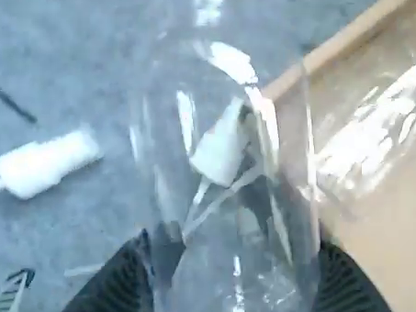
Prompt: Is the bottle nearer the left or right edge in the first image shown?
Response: right

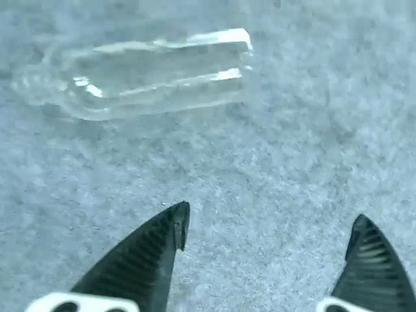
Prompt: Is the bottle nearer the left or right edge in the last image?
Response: left

